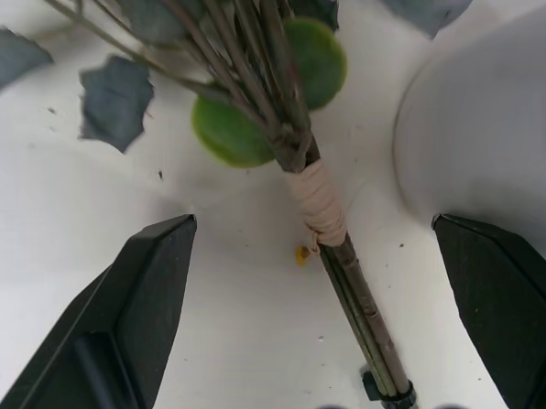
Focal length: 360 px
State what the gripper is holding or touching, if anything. The gripper doesn't appear to be holding anything, as its fingers are open on either side of the bundle of stems.
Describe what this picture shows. A bundle of stems with grey-green leaves, bound with a pale wrap, lies on a white surface between two dark gripper fingers, with a rounded whitish object at the right.
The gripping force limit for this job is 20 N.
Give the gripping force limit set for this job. The gripping force limit is 20 N.
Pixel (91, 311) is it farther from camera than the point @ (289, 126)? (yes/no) No.
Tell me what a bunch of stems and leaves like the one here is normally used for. It is normally used for decoration, such as being displayed in a vase.
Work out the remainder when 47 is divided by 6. The remainder is 5.
